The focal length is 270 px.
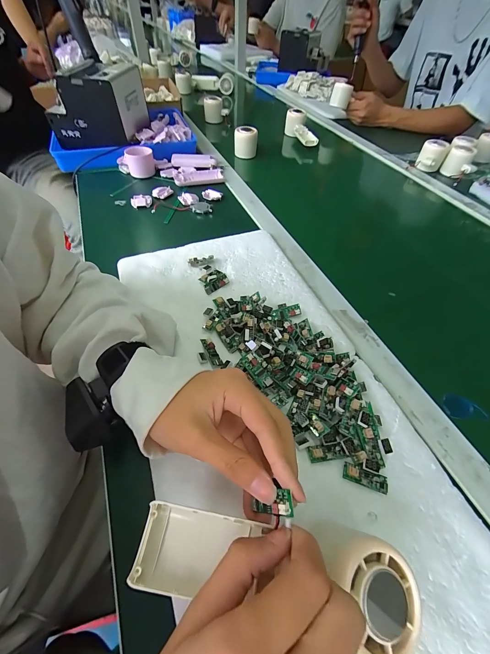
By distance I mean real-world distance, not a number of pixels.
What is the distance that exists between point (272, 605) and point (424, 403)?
26.0 centimetres

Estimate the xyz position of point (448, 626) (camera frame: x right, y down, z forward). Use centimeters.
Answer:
(14.2, 20.9, 18.8)

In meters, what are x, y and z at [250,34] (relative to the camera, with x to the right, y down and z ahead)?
(0.029, -1.500, 1.385)

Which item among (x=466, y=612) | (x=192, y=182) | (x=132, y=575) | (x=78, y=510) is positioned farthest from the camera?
(x=192, y=182)

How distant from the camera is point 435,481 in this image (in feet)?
0.79

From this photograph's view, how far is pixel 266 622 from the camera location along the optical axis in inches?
4.39

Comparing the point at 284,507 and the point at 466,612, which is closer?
the point at 284,507

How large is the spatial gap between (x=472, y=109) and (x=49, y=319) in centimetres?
119.5

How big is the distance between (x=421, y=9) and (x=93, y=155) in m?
1.11

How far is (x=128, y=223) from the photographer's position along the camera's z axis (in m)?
0.53

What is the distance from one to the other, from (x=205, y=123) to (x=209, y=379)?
2.952ft

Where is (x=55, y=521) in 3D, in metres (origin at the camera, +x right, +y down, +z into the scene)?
(-0.195, 0.199, 0.276)

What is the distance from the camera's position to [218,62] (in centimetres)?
133.0

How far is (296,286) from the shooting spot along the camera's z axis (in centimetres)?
38.7

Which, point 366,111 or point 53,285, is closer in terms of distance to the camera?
point 53,285

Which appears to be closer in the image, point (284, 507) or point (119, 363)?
point (284, 507)

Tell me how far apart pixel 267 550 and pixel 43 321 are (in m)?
0.28

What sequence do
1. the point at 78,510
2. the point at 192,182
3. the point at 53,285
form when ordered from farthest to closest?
1. the point at 192,182
2. the point at 78,510
3. the point at 53,285

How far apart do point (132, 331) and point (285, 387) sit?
6.27 inches

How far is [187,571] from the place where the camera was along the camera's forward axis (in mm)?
163

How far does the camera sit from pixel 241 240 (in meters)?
0.45

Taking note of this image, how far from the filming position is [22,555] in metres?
0.25

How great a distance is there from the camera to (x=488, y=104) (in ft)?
2.56
